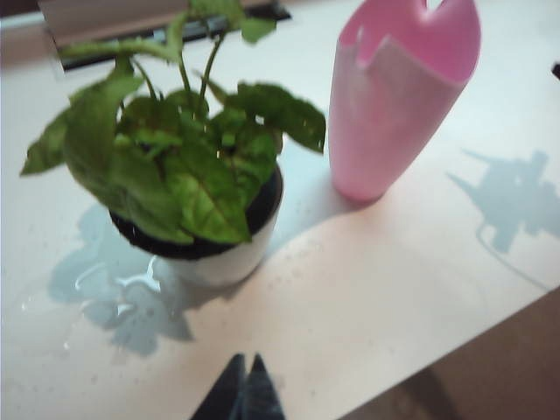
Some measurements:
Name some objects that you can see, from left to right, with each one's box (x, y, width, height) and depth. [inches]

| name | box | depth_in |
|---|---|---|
| green potted plant | [21, 0, 305, 285] | 8.7 |
| pink vase | [329, 0, 151, 200] | 11.4 |

